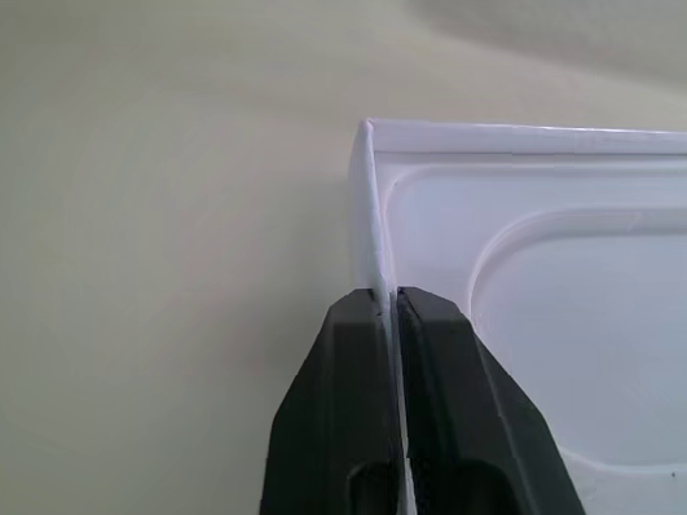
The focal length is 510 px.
Report the depth value at pixel <617, 189>. Use a full sentence. Answer: From the viewpoint of this photo, pixel <617, 189> is 12.7 cm away.
In this image, which is closer: pixel <595, 466> or pixel <554, 49>? Use a full sentence. Answer: Weighing pixel <595, 466> against pixel <554, 49> for camera distance, the nearer is pixel <595, 466>.
Pixel <493, 381> or pixel <512, 340>, which one's closer? Use a full sentence. Answer: From the camera's viewpoint, the closer of pixel <512, 340> and pixel <493, 381> is pixel <493, 381>.
How far is it from pixel <617, 140> over to pixel <512, 340>? Use a full sentence. Answer: Taking depth into account, pixel <617, 140> and pixel <512, 340> are 6.2 cm apart.
How far away from the viewer does pixel <617, 140> sit? Use a full sentence. Answer: In this image, the depth of pixel <617, 140> is roughly 12.9 cm.
Tell me the distance between the camera and pixel <626, 256>. Use a full sentence. Answer: Pixel <626, 256> appears at a camera distance of 12.3 cm.
